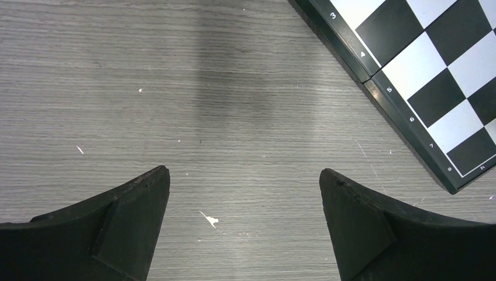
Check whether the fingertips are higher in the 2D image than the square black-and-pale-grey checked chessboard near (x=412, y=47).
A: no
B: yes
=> A
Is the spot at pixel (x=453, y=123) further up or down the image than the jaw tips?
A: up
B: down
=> A
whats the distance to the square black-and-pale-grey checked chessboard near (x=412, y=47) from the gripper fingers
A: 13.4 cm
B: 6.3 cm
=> A
